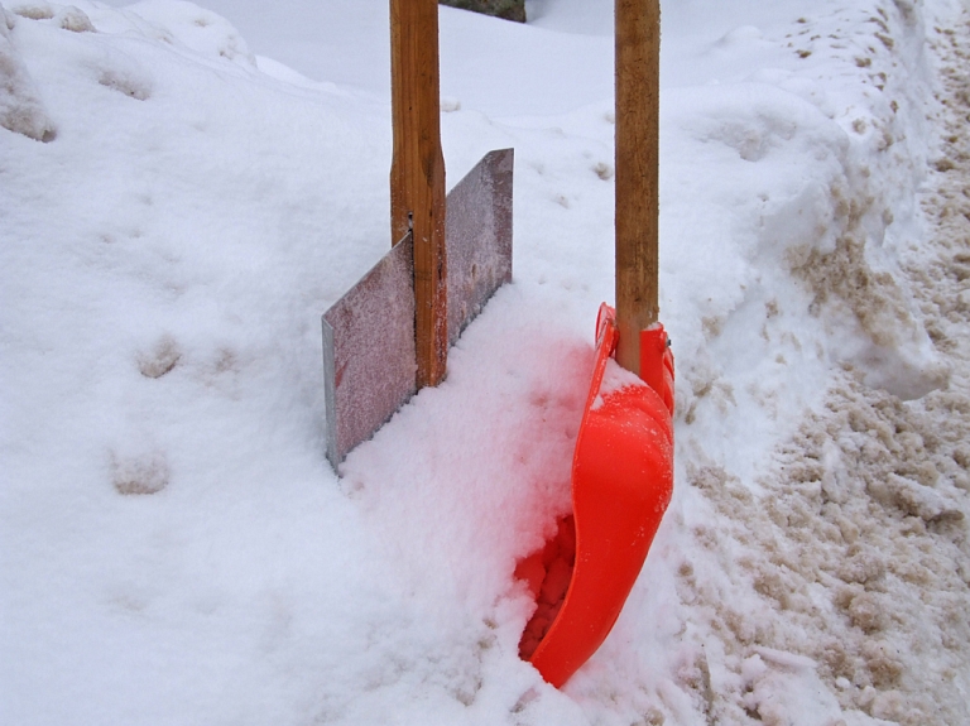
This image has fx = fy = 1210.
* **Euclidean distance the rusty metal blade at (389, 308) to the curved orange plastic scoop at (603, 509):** 29.6 centimeters
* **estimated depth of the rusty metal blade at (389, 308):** 123.0 centimeters
